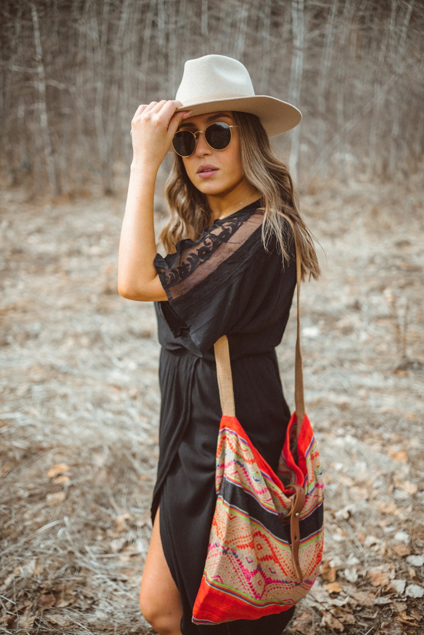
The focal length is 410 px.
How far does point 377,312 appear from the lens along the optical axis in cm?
486

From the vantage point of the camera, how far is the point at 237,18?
8.30 m

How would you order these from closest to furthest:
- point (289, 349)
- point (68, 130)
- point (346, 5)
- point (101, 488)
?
point (101, 488), point (289, 349), point (346, 5), point (68, 130)

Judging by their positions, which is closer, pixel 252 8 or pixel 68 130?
pixel 252 8

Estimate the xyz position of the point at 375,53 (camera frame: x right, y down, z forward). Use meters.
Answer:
(3.14, -5.08, 7.90)

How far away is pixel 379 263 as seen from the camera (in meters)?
6.00

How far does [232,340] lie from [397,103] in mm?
8865

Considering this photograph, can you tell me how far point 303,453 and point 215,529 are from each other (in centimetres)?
39

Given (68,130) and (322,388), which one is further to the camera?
(68,130)

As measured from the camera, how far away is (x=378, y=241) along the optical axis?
672 cm

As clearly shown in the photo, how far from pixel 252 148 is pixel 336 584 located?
2111 millimetres

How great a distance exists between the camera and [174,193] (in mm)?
1710

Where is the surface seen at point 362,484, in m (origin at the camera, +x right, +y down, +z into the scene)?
(0.99, 1.09, 2.69)

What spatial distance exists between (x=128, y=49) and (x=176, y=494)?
10.4 meters

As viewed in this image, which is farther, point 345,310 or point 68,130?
point 68,130

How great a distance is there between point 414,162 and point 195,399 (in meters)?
8.87

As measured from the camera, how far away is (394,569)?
2104 millimetres

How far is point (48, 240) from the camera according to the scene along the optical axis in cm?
724

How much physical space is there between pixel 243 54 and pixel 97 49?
3192mm

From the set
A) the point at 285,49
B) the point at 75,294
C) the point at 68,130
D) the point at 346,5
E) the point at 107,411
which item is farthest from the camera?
the point at 68,130

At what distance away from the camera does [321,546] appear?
4.50 feet

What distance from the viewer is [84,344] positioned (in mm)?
4391

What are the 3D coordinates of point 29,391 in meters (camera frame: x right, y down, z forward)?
(-1.58, 0.64, 3.57)
